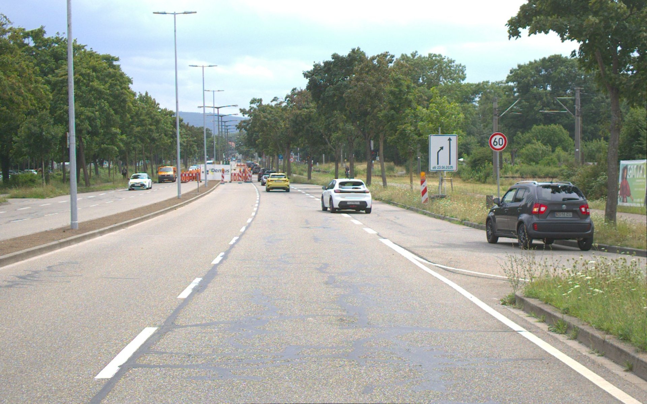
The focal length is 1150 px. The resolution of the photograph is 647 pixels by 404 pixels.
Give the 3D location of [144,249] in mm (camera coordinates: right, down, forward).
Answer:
(-3648, 1064, 23857)

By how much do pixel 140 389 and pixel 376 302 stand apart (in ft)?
20.3

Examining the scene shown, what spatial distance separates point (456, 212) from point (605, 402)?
35.3 meters

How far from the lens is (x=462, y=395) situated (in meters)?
8.22

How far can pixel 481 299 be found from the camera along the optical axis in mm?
14675

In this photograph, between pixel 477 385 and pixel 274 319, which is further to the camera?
pixel 274 319

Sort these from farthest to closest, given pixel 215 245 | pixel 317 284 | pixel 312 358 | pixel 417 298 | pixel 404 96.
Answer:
pixel 404 96 → pixel 215 245 → pixel 317 284 → pixel 417 298 → pixel 312 358

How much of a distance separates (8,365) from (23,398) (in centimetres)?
147

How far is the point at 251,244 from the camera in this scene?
1007 inches

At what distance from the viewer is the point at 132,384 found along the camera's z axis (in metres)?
8.46

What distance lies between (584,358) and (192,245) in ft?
52.9

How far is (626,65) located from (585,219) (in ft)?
18.6

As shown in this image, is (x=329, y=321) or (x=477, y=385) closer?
(x=477, y=385)

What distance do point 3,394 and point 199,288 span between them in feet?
26.2

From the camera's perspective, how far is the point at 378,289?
15909 mm

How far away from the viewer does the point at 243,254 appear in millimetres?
22959

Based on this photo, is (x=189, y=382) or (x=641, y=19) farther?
(x=641, y=19)

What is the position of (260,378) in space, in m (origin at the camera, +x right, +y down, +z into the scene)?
(-0.47, 1.37, 8.84)

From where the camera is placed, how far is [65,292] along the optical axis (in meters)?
15.2

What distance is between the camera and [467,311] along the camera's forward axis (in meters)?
13.4

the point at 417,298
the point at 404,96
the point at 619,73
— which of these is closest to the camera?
the point at 417,298

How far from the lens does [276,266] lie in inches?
772

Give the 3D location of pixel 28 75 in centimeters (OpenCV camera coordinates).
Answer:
(-1758, -732, 6926)
